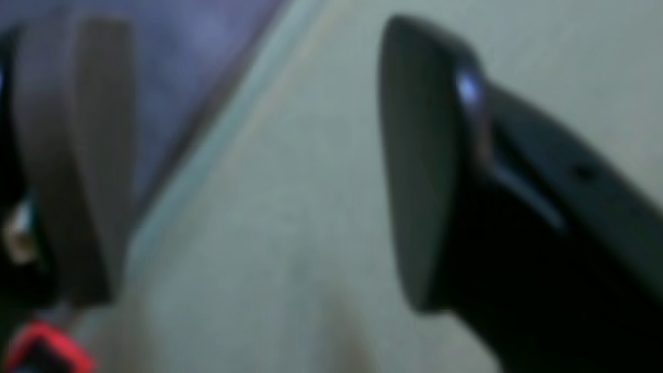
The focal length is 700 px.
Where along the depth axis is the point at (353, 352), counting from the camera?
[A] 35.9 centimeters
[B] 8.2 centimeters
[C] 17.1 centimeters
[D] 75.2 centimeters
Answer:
[C]
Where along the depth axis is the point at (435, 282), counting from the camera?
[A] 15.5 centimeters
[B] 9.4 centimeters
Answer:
[B]
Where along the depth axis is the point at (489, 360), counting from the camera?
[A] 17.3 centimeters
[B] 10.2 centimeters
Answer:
[A]
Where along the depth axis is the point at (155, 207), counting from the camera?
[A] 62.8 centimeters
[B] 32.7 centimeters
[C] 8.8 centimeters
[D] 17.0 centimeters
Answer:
[D]
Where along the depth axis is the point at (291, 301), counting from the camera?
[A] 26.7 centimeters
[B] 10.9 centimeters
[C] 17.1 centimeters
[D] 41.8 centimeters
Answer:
[C]
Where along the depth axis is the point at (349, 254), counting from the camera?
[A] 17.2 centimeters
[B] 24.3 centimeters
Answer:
[A]
